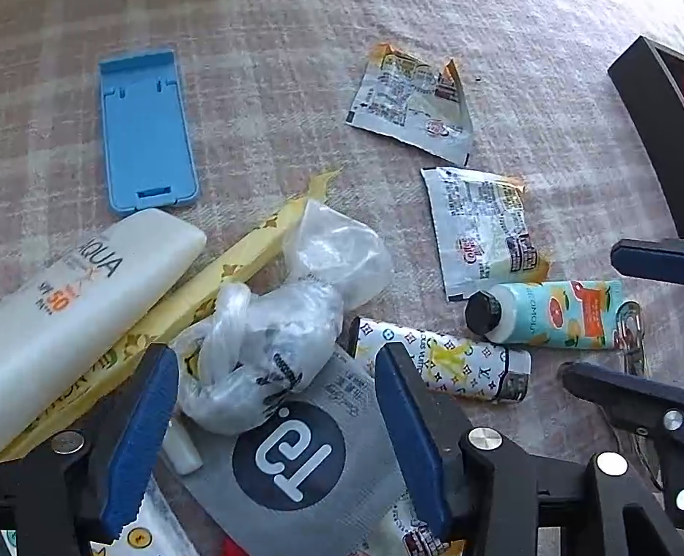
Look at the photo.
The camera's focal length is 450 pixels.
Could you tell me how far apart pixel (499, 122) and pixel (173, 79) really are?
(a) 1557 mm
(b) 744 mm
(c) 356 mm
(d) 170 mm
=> (d) 170 mm
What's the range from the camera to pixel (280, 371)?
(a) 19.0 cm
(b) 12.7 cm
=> (b) 12.7 cm
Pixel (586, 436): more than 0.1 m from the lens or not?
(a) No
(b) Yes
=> (b) Yes
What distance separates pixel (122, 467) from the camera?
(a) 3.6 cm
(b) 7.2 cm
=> (b) 7.2 cm
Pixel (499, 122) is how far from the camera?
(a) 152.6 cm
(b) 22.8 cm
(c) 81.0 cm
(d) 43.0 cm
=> (b) 22.8 cm
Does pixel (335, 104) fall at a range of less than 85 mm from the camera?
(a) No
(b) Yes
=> (a) No
